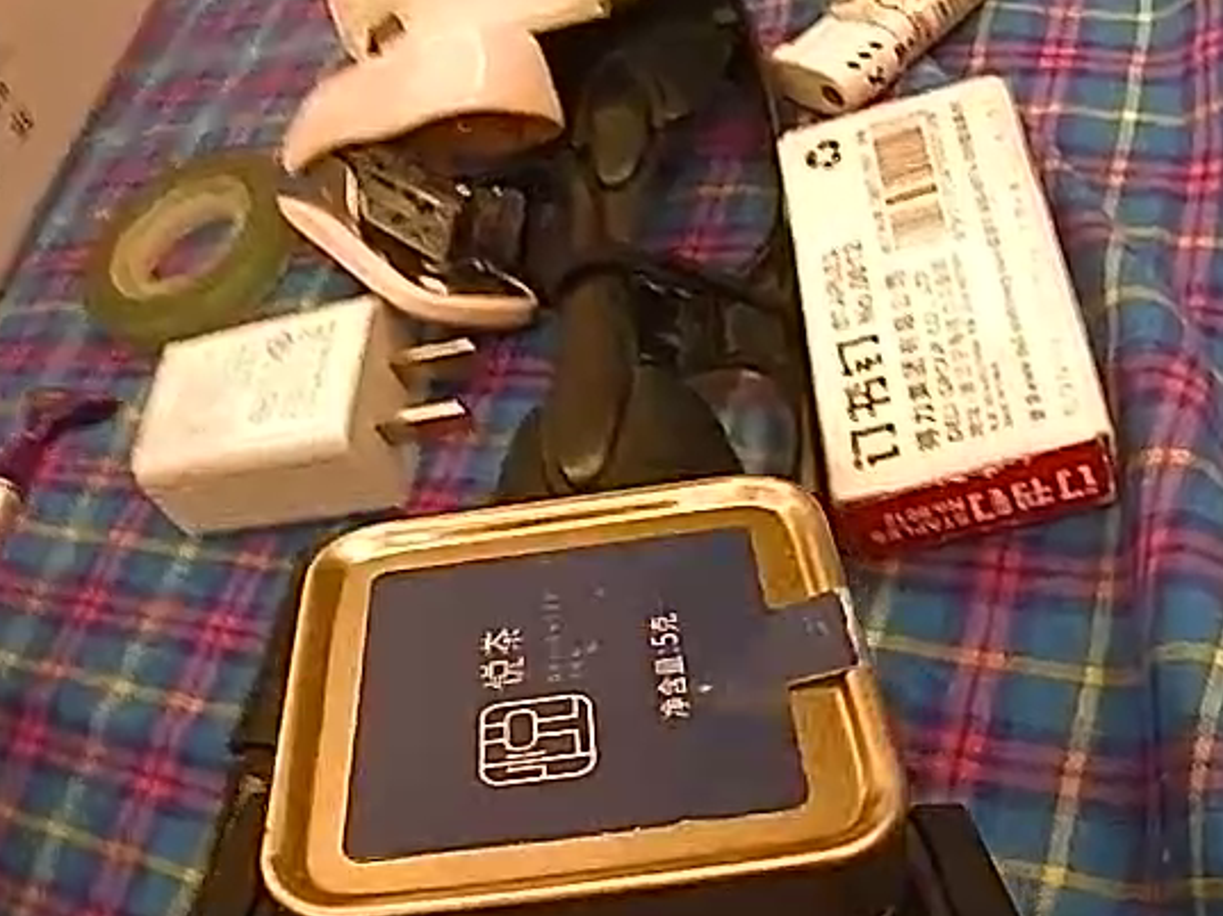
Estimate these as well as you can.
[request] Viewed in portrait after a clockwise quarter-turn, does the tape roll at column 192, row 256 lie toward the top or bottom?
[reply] Top
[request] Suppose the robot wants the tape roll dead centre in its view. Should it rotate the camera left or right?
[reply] Left
